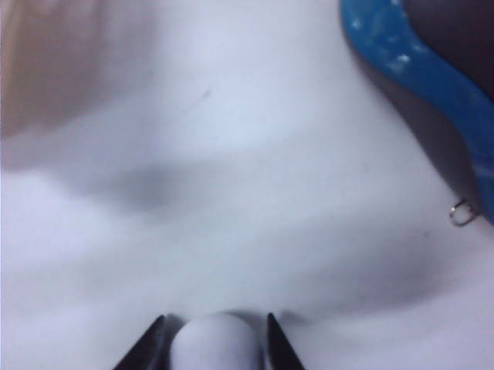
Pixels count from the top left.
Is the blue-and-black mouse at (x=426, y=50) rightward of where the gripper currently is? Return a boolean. true
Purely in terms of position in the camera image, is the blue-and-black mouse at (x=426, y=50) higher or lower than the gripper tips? In the camera image, the blue-and-black mouse at (x=426, y=50) appears higher than the gripper tips.
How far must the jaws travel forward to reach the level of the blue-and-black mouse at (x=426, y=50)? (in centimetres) Around 1.2 cm forward.
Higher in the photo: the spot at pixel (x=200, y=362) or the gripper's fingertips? The gripper's fingertips are higher in the photo.
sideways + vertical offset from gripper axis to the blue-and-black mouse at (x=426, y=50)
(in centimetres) It's 4.3 cm right and 6.8 cm up in the gripper's frame.
